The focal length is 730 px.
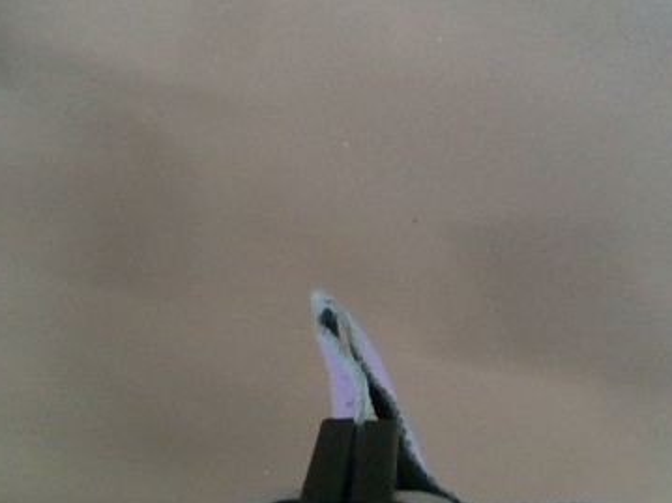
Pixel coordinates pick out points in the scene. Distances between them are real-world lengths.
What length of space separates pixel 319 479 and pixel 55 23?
0.941ft

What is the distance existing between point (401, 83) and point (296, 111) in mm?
55

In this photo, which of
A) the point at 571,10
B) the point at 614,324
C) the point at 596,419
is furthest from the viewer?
the point at 596,419

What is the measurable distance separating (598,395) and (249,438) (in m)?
0.235

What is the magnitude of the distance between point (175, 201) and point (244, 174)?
41 mm

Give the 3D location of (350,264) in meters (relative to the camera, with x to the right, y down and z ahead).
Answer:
(0.009, 0.007, 0.421)

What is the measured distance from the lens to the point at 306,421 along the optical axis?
488 mm

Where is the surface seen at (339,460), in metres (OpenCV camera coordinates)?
(0.001, 0.041, 0.143)

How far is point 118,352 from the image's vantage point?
0.455 meters

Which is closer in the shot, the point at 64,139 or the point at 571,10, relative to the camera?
the point at 571,10

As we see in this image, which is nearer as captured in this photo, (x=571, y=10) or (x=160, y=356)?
(x=571, y=10)

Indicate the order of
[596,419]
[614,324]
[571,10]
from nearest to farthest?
[571,10], [614,324], [596,419]

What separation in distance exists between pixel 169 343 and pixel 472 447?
0.218m

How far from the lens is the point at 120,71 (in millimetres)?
359

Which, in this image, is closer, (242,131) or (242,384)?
(242,131)

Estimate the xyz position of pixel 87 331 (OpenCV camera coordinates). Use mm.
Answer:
(-146, 47, 446)

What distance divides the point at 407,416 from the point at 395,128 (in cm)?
20.9

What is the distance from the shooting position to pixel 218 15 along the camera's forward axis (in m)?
0.343

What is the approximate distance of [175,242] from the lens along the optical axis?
16.24 inches

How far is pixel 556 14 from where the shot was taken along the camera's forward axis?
13.45 inches

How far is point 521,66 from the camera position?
35.6 centimetres

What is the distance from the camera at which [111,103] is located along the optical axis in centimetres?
36.8

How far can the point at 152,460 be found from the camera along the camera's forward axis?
506 mm
